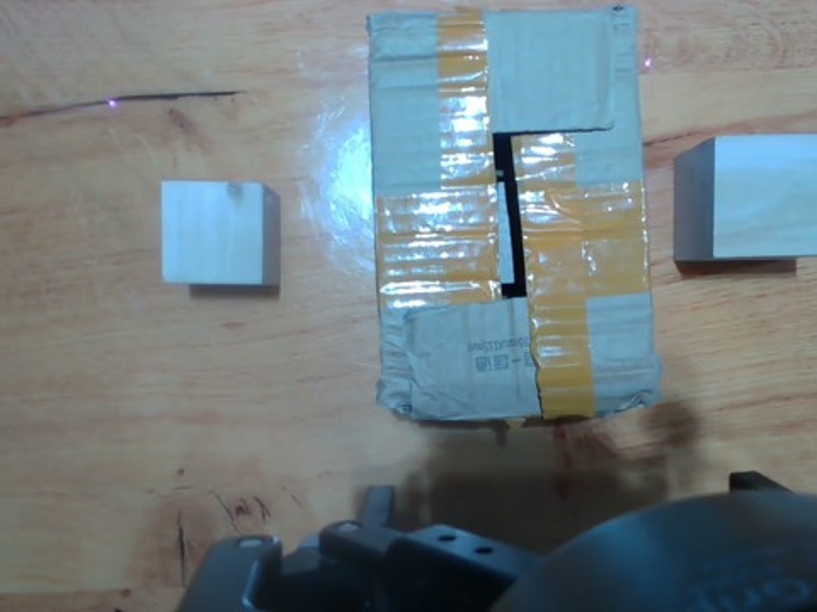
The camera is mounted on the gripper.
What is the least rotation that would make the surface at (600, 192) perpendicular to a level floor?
88°.
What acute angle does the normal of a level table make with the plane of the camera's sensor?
88°.
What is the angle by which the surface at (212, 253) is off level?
0°.
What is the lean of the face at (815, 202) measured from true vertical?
90°.
